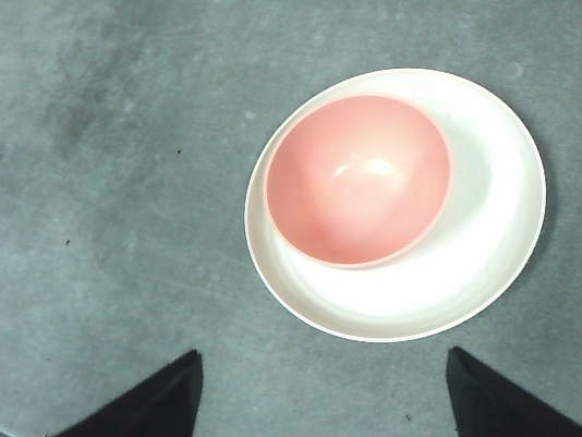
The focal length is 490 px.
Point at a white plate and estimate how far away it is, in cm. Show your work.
Location: (414, 296)
Edges: (259, 273), (531, 137)
Apparent size = √((531 − 259)² + (273 − 137)²) = 304 px
Actual size ≈ 19.9 cm
Depth = focal length × actual size / apparent size = 490 × 19.9 / 304 = 32.1 cm
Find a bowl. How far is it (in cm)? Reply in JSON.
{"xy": [359, 172], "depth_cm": 36.7}
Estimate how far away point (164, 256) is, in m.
0.389
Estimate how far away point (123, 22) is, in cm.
50.2
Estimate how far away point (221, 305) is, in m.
0.361
